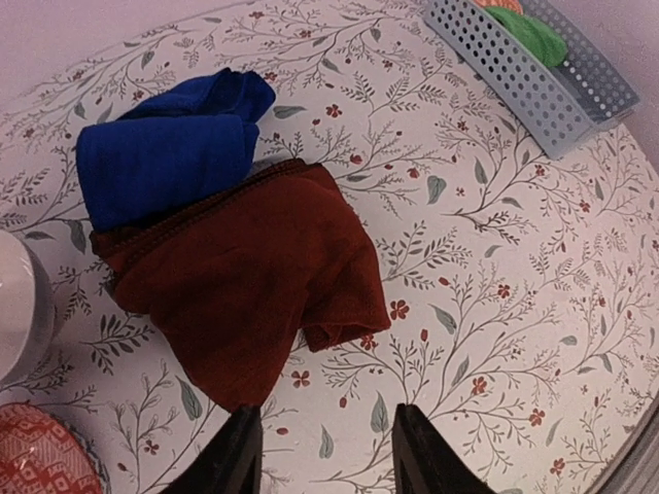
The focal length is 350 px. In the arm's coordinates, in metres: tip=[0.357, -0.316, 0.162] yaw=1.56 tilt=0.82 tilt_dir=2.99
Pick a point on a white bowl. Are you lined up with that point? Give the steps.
White bowl: pixel (26, 293)
Going straight down, the gripper lands at: (296, 390)
Gap right in the picture ≈ -0.233 m
Gap up in the picture ≈ 0.053 m
Picture right, in the arm's axes = (cos(yaw), sin(yaw)) = (cos(1.56), sin(1.56)) = (0.011, 1.000)
Picture up, in the arm's axes = (-sin(yaw), cos(yaw)) = (-1.000, 0.011)
Move = gap right * picture right + gap up * picture up = -0.233 * (0.011, 1.000) + 0.053 * (-1.000, 0.011) = (-0.056, -0.232) m
Target = tip + move = (0.357, -0.316) + (-0.056, -0.232) = (0.301, -0.548) m
Distance to move = sqrt((-0.056)^2 + (-0.232)^2) = 0.239 m
Lined up (within 0.02 m)? 0.239 >= 0.02, so no
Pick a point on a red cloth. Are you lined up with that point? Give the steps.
Red cloth: pixel (271, 257)
Going straight down, the gripper lands at: (296, 390)
Gap right in the picture ≈ -0.020 m
Gap up in the picture ≈ 0.083 m
Picture right, in the arm's axes = (cos(yaw), sin(yaw)) = (cos(1.56), sin(1.56)) = (0.011, 1.000)
Picture up, in the arm's axes = (-sin(yaw), cos(yaw)) = (-1.000, 0.011)
Move = gap right * picture right + gap up * picture up = -0.020 * (0.011, 1.000) + 0.083 * (-1.000, 0.011) = (-0.083, -0.019) m
Target = tip + move = (0.357, -0.316) + (-0.083, -0.019) = (0.274, -0.335) m
Distance to move = sqrt((-0.083)^2 + (-0.019)^2) = 0.085 m
Lined up (within 0.02 m)? 0.085 >= 0.02, so no
